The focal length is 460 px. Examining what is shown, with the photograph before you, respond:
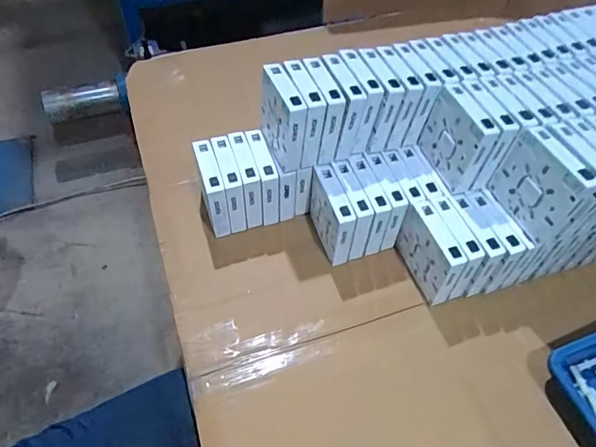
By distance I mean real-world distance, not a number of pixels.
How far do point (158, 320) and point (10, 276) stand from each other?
505 mm

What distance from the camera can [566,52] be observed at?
1.764ft

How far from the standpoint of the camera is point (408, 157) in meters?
0.56

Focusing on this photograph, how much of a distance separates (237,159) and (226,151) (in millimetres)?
20

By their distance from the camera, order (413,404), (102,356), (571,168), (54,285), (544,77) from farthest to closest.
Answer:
(54,285) > (102,356) > (544,77) > (413,404) > (571,168)

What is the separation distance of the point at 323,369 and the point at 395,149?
0.27 m

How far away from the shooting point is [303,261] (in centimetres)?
56.2

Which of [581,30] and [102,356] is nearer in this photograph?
[581,30]

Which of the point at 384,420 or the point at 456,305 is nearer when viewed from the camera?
the point at 384,420

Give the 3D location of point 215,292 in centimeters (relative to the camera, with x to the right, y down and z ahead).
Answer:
(-9.6, 8.0, 53.5)

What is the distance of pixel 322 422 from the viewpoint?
1.505 feet

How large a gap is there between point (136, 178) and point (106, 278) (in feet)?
1.27

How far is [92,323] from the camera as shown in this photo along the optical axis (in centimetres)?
130.5

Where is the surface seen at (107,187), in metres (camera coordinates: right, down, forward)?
(-0.653, -0.123, 1.585)

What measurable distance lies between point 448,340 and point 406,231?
0.424ft

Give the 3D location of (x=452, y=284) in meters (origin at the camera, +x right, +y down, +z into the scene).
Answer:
(0.167, 0.065, 0.500)

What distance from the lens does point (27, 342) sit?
4.146 feet

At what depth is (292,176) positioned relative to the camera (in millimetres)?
541

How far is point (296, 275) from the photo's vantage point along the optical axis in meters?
0.55

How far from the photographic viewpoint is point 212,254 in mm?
564

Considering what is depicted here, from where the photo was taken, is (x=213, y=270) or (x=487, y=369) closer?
(x=487, y=369)

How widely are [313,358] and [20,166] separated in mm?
1632

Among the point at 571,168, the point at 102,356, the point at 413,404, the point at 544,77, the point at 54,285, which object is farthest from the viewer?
the point at 54,285
